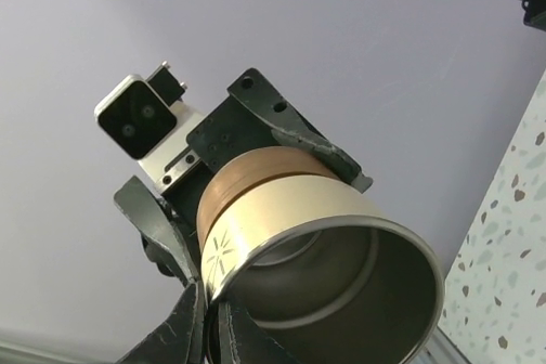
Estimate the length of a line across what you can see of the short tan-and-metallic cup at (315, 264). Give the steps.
Real span ≈ 9.6 cm
Edges: (205, 191), (426, 338)
Span in pixels = sqrt((426 - 205)^2 + (338 - 191)^2) = 265 px
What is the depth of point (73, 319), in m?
0.820
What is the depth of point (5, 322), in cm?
82.7
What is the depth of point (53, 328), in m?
0.829
